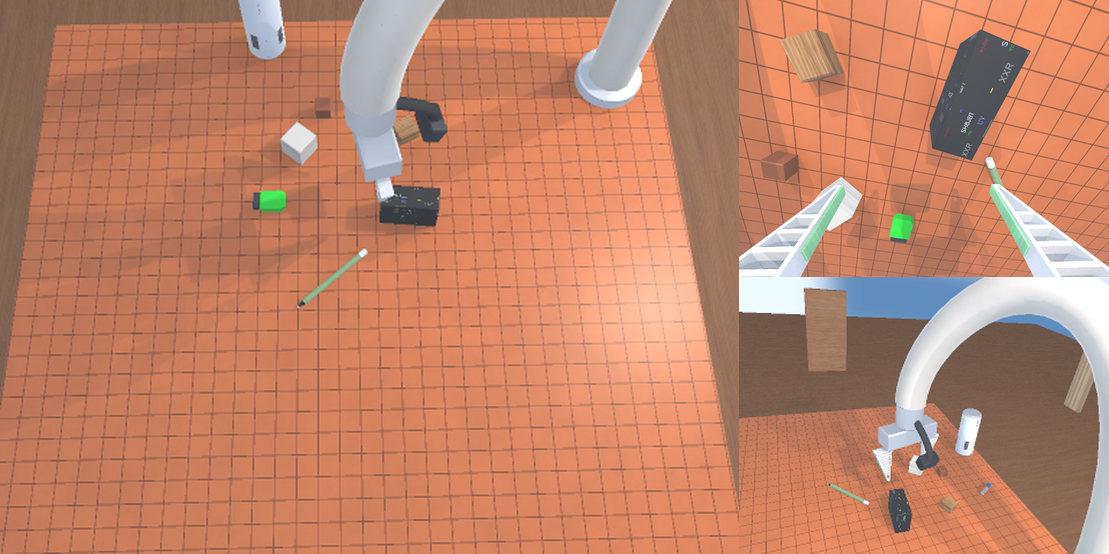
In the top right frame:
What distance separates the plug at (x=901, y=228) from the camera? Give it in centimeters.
20.2 cm
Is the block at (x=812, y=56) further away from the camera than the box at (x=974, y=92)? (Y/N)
Y
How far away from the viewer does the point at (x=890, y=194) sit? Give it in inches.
7.6 in
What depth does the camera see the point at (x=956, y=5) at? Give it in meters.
0.120 m
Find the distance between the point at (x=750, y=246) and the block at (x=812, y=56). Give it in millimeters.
303 mm
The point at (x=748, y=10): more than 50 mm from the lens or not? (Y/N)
Y
